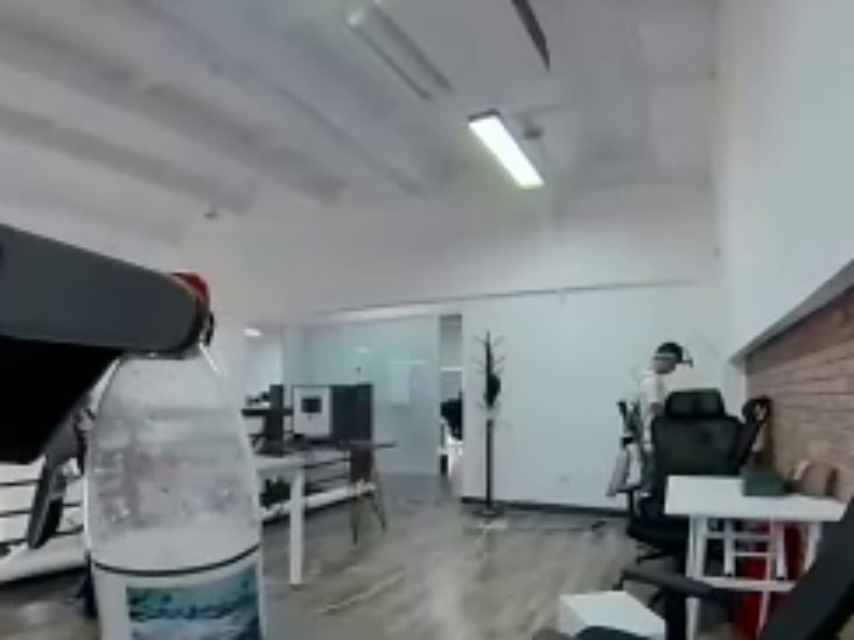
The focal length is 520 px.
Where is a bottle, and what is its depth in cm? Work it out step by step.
Pixel: (176, 540)
Edge pixels: (89, 531), (256, 508)
Span in the image = √((256 - 89)² + (531 - 508)²) = 169 px
Actual span ≈ 5.9 cm
Distance from the camera = focal length × actual span / span in the image = 520 × 5.9 / 169 = 18.2 cm
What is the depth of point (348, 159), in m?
5.164
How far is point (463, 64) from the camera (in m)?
2.426
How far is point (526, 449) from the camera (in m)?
4.894
